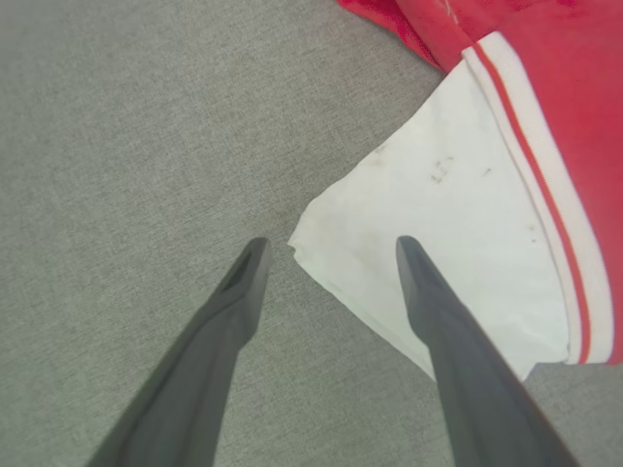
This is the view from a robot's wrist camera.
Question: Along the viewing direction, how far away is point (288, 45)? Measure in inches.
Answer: 6.6

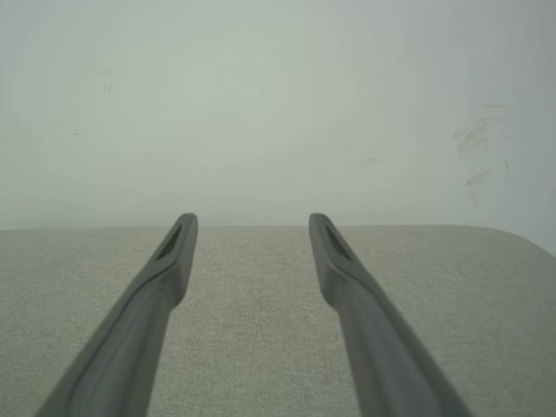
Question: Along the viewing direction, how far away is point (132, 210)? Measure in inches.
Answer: 25.9

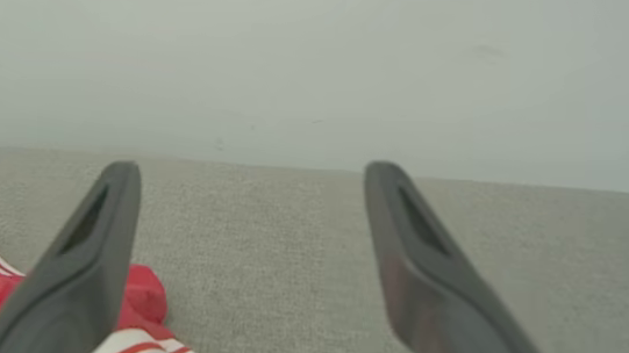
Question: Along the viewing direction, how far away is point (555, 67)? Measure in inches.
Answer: 23.1

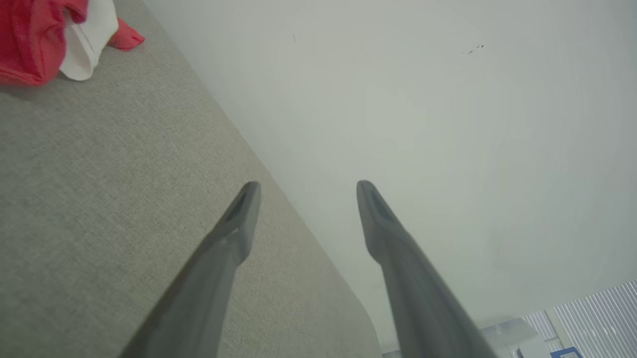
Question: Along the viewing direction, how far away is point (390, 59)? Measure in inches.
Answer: 21.4

